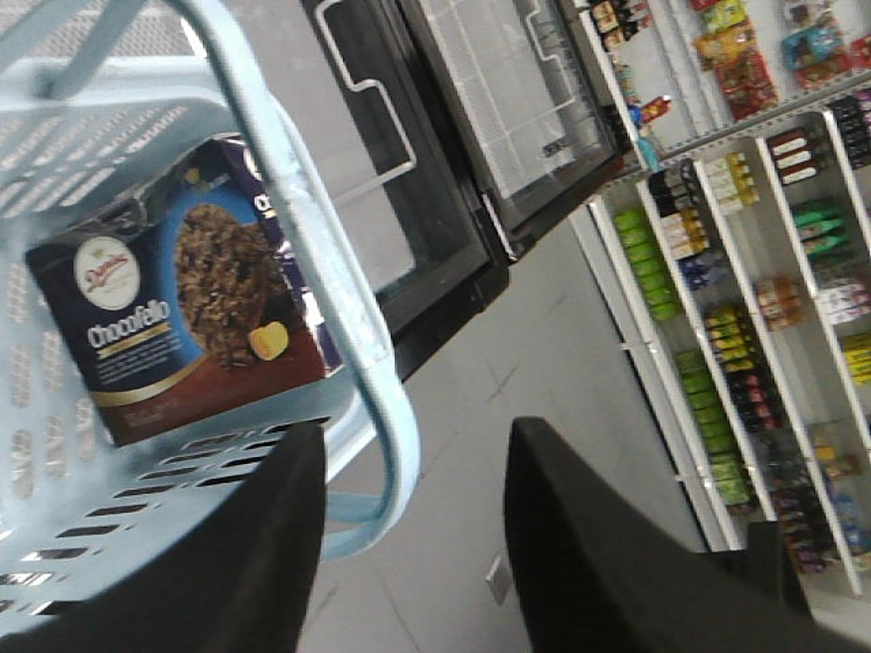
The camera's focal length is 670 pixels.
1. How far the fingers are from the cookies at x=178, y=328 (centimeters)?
about 25 cm
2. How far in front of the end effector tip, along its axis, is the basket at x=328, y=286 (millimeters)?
about 64 mm
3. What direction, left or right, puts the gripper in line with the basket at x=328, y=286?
left
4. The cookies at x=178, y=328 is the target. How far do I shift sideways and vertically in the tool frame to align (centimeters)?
12 cm to the left / 7 cm down
